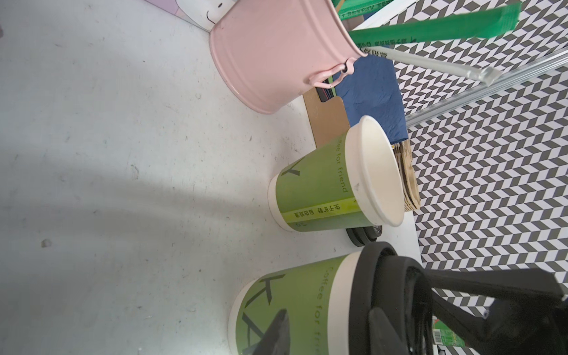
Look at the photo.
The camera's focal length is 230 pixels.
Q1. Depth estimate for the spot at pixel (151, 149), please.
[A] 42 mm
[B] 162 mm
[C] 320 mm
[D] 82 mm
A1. [B] 162 mm

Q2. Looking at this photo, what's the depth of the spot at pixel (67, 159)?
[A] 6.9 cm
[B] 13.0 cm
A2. [B] 13.0 cm

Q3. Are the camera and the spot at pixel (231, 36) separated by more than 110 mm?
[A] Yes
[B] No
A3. [A] Yes

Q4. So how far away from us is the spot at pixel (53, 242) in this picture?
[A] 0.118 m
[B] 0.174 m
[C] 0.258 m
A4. [A] 0.118 m

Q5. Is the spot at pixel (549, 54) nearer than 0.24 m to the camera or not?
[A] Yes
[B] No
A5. [B] No

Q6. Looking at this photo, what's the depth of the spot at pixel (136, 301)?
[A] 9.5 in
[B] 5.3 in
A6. [B] 5.3 in

